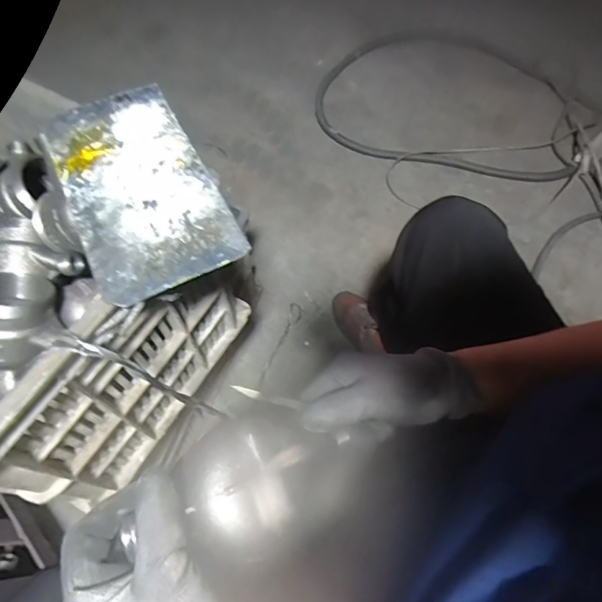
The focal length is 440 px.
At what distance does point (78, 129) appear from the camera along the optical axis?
415mm

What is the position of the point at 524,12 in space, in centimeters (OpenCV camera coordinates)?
(52.9, -68.1, 104.0)

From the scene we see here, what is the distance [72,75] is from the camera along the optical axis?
131.8 centimetres

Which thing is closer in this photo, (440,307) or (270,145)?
(440,307)

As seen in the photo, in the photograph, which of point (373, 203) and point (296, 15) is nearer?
point (373, 203)

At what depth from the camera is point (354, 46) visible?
1.236m

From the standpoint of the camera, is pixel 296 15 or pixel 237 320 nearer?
pixel 237 320

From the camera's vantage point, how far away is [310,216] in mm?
1002

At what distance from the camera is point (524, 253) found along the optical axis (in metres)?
0.927

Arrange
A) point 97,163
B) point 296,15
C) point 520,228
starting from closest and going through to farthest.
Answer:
point 97,163
point 520,228
point 296,15

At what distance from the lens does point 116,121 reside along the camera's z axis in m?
0.419

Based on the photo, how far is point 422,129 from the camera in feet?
3.732

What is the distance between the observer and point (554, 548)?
0.630 ft

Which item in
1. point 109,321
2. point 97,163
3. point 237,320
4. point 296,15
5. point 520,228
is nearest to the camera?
point 109,321

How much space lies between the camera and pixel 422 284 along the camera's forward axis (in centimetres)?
45.4

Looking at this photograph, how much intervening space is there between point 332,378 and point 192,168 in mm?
220

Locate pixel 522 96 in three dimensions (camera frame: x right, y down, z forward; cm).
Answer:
(53.5, -49.5, 106.4)

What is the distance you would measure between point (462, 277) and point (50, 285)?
0.430m

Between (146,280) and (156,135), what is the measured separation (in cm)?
16.1

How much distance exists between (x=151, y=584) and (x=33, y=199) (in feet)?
1.401

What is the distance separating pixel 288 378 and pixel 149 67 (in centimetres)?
111.0

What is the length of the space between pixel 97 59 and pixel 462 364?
1.463m

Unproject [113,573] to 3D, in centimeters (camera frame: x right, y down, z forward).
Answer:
(-9.6, 13.9, 22.5)
